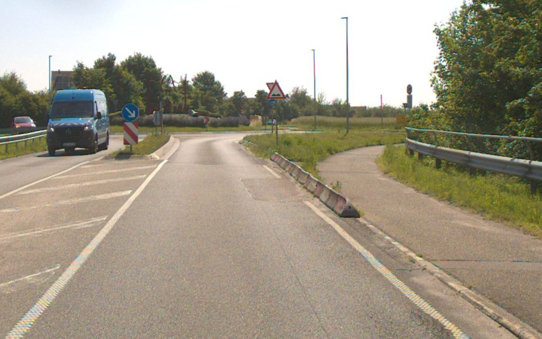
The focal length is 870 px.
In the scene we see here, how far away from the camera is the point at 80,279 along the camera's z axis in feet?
26.4

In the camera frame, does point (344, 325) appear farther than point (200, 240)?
No

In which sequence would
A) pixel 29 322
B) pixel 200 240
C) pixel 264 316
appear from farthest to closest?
pixel 200 240 > pixel 264 316 > pixel 29 322

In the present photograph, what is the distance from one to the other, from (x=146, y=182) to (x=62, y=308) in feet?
40.4

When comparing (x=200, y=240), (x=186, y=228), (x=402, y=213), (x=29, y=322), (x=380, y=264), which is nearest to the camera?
(x=29, y=322)

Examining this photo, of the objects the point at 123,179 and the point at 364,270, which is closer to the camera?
the point at 364,270

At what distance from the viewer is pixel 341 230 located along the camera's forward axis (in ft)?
38.1

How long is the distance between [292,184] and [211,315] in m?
12.6

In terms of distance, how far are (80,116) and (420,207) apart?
23.4 m

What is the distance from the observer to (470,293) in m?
7.61

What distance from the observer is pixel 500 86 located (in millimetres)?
23276

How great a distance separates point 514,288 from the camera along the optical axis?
305 inches

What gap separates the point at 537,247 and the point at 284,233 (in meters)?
3.13

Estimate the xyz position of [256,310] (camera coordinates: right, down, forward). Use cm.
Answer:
(-12, 107, 702)

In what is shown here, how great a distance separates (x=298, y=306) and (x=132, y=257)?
9.10 ft

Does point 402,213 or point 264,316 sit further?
point 402,213

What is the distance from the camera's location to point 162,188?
17.8 metres

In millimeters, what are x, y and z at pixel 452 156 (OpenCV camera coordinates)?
(4312, -298, 20931)

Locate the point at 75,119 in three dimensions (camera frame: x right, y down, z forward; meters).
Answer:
(-8.09, -1.96, 35.33)

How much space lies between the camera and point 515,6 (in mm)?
24681

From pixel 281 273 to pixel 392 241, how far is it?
2.58 meters

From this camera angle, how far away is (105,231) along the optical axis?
446 inches

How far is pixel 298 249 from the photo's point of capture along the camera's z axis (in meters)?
10.1
